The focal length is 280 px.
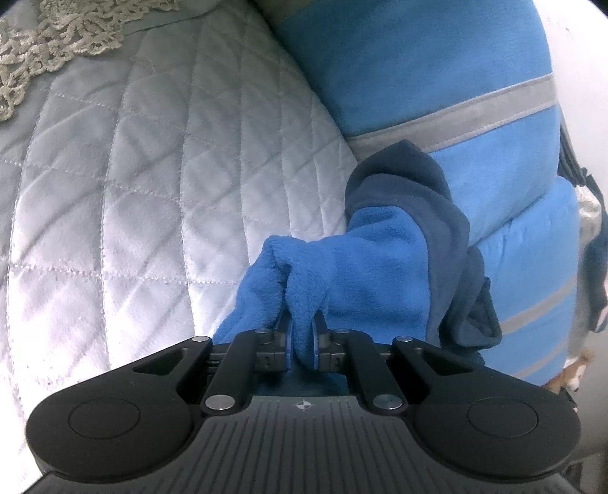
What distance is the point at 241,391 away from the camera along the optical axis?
64 mm

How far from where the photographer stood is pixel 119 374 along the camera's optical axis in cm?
6.4

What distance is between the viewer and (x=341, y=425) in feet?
0.17

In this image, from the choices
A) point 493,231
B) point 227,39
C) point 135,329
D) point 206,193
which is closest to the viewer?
point 135,329

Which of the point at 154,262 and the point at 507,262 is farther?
the point at 507,262

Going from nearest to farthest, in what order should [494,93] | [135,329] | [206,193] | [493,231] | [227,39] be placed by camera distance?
[135,329], [206,193], [227,39], [494,93], [493,231]

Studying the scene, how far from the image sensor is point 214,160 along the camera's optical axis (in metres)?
0.16

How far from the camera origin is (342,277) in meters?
0.15

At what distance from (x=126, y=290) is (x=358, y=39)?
286mm

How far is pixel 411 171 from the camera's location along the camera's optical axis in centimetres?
23.3

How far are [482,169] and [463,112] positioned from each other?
0.251ft

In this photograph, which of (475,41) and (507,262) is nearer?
(475,41)

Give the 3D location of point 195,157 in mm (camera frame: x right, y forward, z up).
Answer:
(-61, 152, 59)

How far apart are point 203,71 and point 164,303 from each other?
160 mm

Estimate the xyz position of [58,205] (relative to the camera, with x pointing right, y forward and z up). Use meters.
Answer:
(-0.102, 0.087, 0.022)

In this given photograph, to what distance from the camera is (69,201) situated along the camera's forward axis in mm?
92

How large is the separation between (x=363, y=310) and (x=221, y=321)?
0.253 feet

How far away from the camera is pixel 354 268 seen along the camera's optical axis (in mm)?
158

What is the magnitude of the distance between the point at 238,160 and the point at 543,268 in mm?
501

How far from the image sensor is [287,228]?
8.08 inches

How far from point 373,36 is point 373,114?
0.09 m

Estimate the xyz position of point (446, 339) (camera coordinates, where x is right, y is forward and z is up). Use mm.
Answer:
(182, 317, -103)

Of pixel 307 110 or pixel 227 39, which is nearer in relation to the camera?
pixel 227 39
